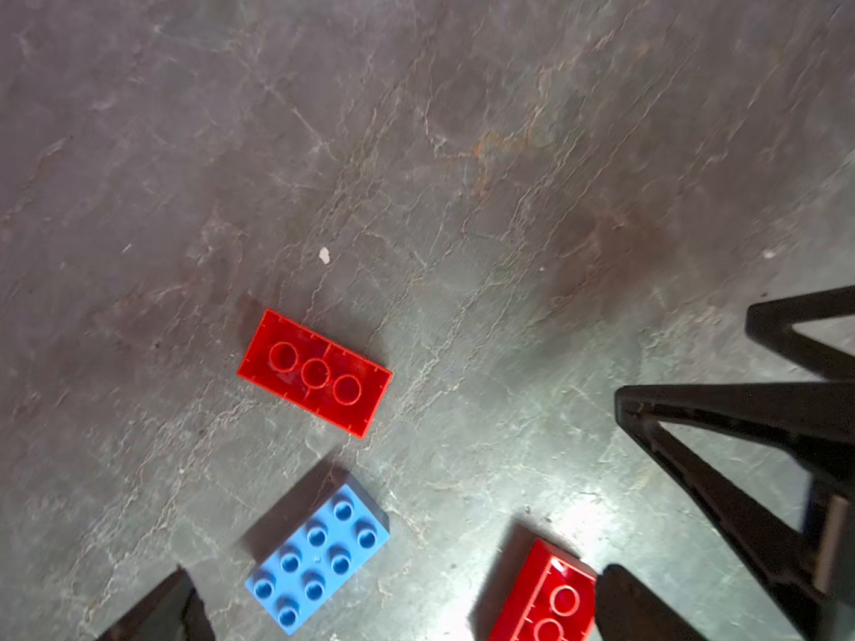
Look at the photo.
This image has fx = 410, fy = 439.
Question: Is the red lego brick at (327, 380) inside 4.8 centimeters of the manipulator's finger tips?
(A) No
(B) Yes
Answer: A

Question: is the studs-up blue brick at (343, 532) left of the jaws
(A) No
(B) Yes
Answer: B

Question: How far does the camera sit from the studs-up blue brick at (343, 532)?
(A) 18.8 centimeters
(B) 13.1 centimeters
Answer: A

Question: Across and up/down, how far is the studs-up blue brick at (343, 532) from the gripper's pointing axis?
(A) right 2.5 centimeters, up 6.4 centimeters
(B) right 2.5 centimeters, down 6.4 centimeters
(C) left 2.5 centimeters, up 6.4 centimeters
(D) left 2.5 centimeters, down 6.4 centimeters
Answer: D

